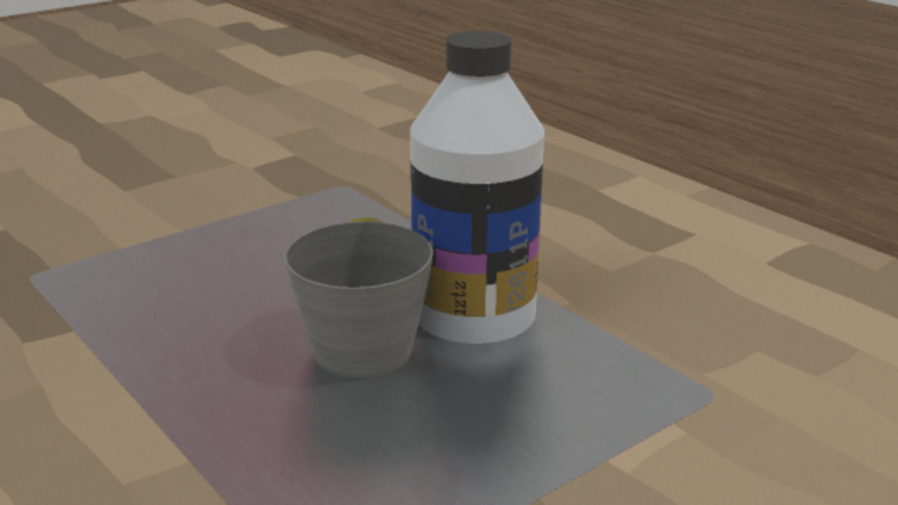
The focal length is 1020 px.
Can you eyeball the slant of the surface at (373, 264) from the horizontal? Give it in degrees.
79

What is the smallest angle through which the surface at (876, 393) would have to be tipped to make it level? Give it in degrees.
0

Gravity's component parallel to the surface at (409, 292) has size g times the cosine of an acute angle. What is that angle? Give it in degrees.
9

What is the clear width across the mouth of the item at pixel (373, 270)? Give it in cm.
7

